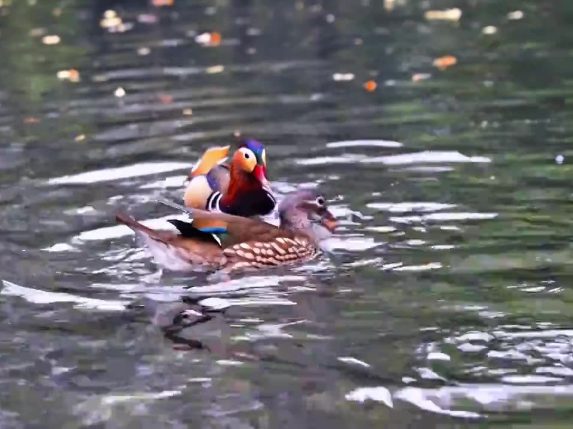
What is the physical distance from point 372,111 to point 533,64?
3276 mm

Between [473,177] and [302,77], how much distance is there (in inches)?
229

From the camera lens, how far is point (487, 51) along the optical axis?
16151 millimetres

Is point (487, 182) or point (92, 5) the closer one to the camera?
point (487, 182)

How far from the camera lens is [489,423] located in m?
5.09

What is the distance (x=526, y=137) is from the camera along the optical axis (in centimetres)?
1080

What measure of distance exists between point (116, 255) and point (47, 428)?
278 centimetres

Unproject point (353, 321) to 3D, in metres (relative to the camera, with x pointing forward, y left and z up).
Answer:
(6.47, -0.36, -0.57)

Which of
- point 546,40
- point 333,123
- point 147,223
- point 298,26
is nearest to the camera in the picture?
point 147,223

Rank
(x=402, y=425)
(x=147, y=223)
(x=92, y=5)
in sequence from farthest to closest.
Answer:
(x=92, y=5) → (x=147, y=223) → (x=402, y=425)

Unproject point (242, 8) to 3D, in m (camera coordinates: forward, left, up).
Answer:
(24.24, 0.88, 4.16)

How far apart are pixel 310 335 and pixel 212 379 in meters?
0.77

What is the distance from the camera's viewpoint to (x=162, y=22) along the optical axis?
2239cm

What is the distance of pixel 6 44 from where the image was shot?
19700mm

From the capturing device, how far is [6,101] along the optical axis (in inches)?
554

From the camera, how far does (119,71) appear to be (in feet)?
53.3

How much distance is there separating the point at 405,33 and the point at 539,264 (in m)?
11.6

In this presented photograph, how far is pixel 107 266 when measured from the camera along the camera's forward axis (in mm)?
7679

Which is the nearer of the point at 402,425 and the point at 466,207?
the point at 402,425

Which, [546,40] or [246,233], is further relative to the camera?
[546,40]

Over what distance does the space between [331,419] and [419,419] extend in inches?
15.0

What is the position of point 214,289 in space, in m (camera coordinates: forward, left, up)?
(7.24, 0.43, -0.45)

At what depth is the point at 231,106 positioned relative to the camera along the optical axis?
1309cm
